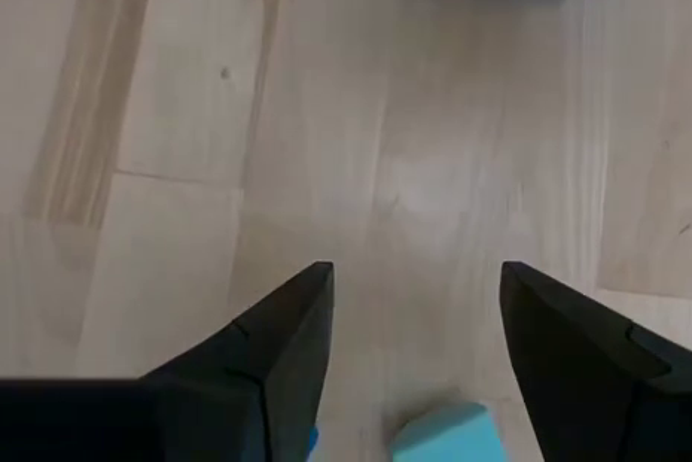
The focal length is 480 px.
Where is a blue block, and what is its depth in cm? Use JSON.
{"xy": [453, 434], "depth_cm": 16.3}
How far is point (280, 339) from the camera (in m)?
0.068
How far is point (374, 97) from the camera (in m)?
0.188
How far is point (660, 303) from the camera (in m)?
0.194
